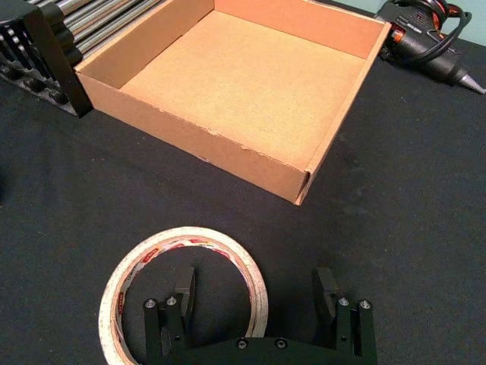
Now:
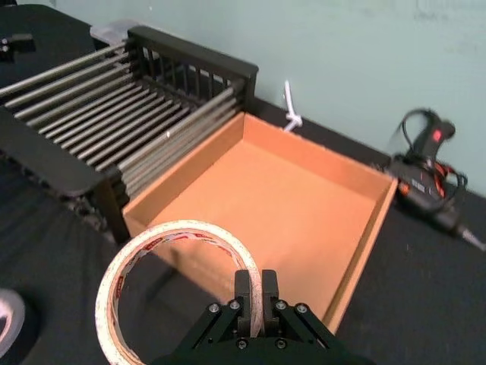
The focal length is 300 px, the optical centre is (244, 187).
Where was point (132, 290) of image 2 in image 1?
[101, 155]
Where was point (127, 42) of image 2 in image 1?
out of view
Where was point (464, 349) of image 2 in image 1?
[459, 180]
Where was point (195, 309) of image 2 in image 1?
[171, 167]
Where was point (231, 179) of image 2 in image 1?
[204, 48]
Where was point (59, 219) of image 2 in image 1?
[12, 99]
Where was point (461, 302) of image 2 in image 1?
[458, 141]
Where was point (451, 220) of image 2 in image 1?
[450, 64]
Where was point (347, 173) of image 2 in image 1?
[333, 27]
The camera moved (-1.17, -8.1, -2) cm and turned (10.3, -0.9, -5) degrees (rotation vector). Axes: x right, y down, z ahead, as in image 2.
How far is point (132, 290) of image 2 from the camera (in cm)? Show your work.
In image 1: (101, 155)
Lens distortion: small
Corrected for the turn = (101, 155) rotated by (-10.3, 0.9, 5) degrees = (109, 197)
Disparity in y = 197 - 290 = -93 px
Pixels from centre = 197 - 187 = 10 px
Depth = (focal length * move down - pixels from centre * move ahead) / disparity = (300 * (-8.1) - 10 * (-2)) / (-93) = (-2430 - (-20)) / (-93) = -2410 / (-93) = 25.9 cm
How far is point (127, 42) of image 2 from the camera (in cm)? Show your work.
In image 1: out of view, so can't triangulate
Estimated depth ~ 42.2 cm
